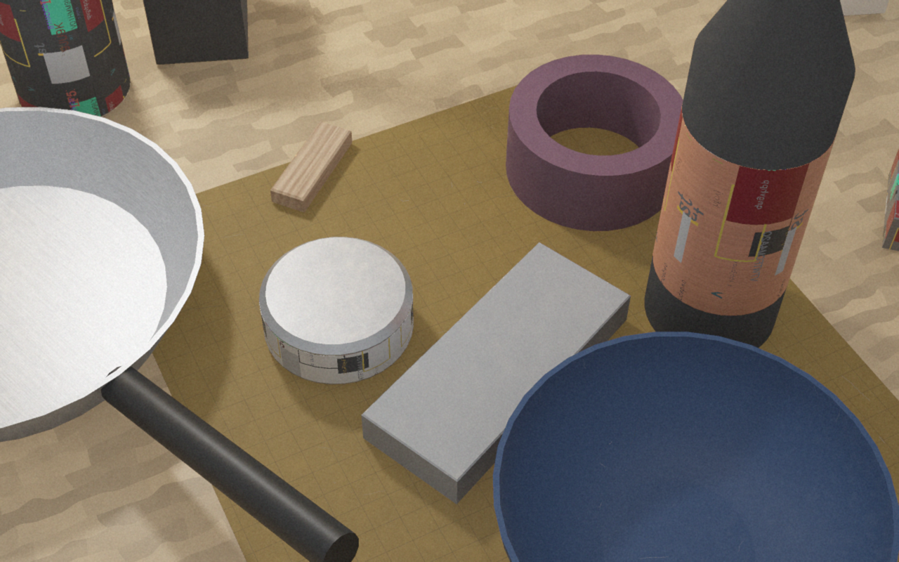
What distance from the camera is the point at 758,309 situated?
698 mm

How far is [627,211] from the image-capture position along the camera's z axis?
30.76 inches

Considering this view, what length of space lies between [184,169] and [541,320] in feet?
0.859

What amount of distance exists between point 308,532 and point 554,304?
0.216 metres

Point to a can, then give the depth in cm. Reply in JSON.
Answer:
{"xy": [337, 310], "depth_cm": 70.4}

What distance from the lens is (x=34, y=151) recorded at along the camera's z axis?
2.619 ft

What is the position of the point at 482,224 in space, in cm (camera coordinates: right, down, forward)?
(2.0, -3.5, 79.3)

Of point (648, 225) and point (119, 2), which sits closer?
point (648, 225)

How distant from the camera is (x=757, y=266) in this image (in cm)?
66.8

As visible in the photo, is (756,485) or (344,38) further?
(344,38)

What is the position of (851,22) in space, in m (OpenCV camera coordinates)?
(0.288, -0.185, 0.926)

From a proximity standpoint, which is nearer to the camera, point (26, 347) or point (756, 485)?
point (756, 485)

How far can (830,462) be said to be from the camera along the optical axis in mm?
648

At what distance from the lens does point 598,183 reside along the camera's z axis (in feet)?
2.491

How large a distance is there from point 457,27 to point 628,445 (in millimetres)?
369

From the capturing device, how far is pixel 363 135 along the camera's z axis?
0.845m

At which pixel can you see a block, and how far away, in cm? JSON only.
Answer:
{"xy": [311, 166], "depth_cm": 80.6}

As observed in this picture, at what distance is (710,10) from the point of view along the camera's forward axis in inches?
36.73
